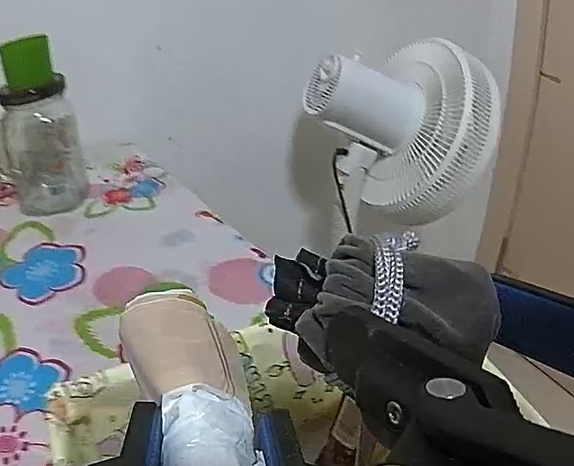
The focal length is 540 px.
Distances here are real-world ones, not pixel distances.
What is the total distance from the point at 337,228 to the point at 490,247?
20.33 inches

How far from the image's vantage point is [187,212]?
1.743 feet

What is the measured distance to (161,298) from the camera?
0.13m

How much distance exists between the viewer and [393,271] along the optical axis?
5.26 inches

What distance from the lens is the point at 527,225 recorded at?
3.982ft

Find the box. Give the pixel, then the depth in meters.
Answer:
[95, 401], 0.215 meters

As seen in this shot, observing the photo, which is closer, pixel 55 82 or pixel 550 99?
pixel 55 82

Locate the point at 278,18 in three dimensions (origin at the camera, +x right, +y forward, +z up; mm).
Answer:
(-5, 762, 322)

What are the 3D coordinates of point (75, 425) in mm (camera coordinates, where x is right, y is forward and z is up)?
(-87, 202, -81)

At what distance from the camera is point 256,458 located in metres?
0.10

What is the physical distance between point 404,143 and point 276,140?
0.22 meters

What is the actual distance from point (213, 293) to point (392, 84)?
1.456 ft

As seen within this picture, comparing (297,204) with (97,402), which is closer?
(97,402)

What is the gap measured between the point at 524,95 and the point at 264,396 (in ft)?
3.55

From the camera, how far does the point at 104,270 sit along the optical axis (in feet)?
1.47

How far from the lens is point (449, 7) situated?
972mm

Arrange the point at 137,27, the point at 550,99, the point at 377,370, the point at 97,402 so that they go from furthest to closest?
the point at 550,99, the point at 137,27, the point at 97,402, the point at 377,370

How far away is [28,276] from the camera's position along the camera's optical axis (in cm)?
43.7
